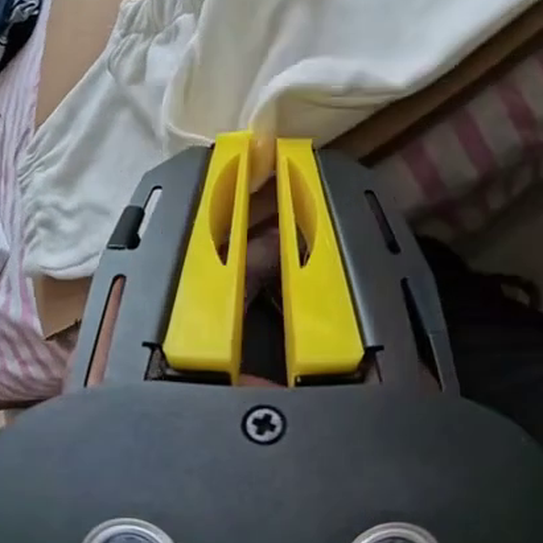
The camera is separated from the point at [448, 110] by 250 mm.
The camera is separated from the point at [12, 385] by 609 mm.
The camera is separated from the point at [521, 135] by 268 mm.
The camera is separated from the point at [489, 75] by 233 mm.
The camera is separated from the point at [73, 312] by 438 mm.
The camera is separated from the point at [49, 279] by 474 mm.
